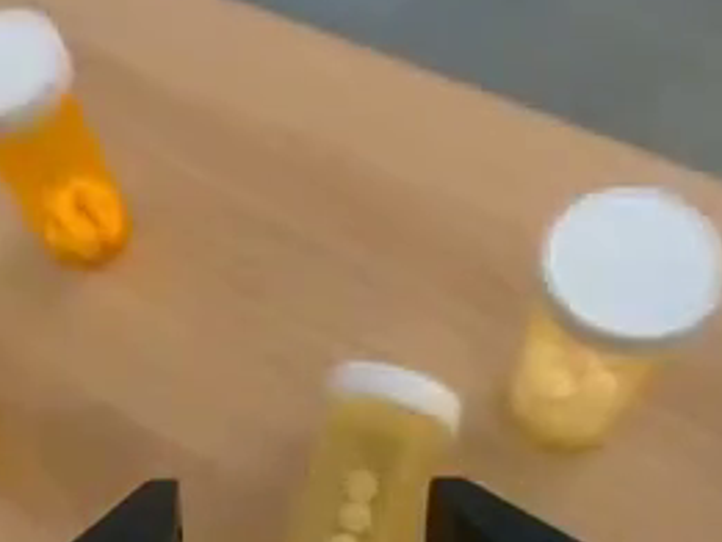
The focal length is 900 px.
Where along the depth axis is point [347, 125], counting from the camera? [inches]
9.3 inches
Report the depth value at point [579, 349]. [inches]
6.1 inches
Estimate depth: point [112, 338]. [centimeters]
20.6 centimeters
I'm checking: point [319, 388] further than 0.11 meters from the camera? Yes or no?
Yes
